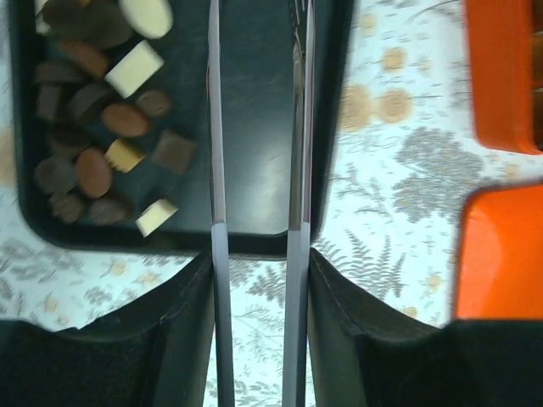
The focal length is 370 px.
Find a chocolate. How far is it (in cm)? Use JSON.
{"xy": [124, 120], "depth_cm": 27.6}
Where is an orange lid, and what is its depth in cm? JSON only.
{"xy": [541, 249], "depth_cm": 37.8}
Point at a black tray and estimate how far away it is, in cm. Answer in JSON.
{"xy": [256, 31], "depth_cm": 28.7}
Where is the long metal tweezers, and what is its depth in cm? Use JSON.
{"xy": [219, 229], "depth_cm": 12.5}
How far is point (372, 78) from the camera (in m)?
0.310
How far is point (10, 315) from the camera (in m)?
0.320
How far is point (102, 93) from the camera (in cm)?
26.3
